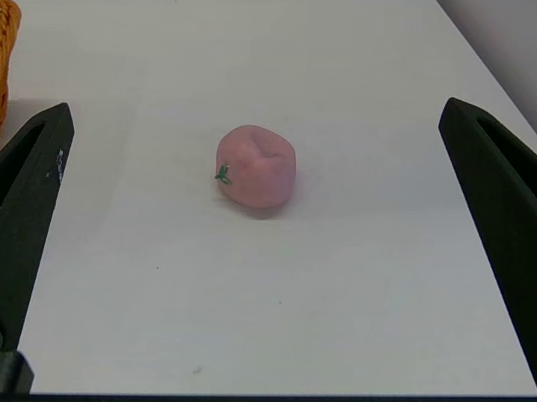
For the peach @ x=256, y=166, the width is 54 mm.
